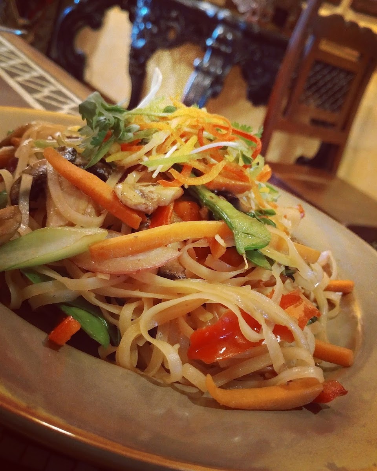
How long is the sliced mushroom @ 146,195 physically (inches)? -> 1.2 in
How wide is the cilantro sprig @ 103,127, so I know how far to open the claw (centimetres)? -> 2.9 cm
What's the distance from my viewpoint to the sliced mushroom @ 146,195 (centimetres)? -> 28.2 cm
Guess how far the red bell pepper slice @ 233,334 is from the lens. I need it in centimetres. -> 27.0 cm
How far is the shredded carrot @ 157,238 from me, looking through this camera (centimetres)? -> 27.2 cm
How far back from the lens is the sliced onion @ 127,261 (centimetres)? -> 27.0 cm
